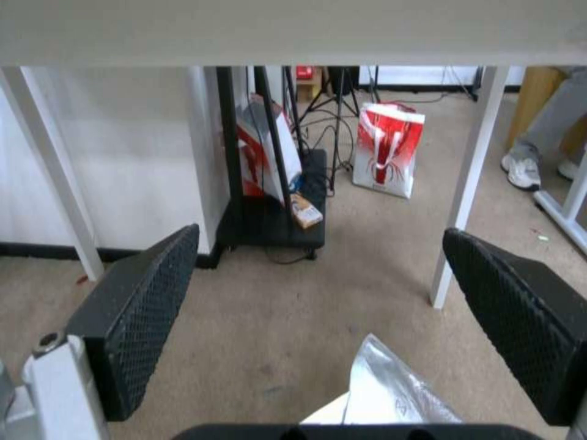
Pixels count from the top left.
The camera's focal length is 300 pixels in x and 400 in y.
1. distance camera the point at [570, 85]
about 1321 mm
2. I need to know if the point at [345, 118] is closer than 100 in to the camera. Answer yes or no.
yes
